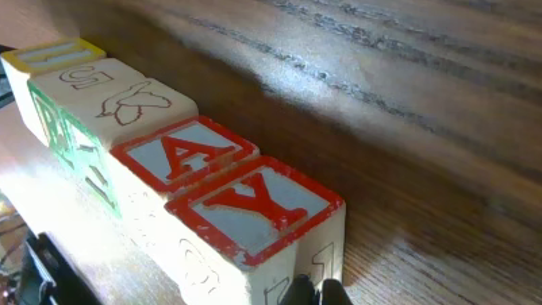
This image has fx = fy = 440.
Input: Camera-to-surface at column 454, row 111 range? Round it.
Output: I'd say 7 centimeters.
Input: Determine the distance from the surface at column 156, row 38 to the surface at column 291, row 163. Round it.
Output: Just about 6 centimeters.
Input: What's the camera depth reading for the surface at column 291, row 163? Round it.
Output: 11 centimeters from the camera.
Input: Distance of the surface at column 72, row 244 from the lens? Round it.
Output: Looks like 43 centimeters.
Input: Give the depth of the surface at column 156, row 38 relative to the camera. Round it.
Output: Estimated at 14 centimeters.
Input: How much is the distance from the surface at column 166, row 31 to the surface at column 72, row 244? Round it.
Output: It's about 36 centimeters.
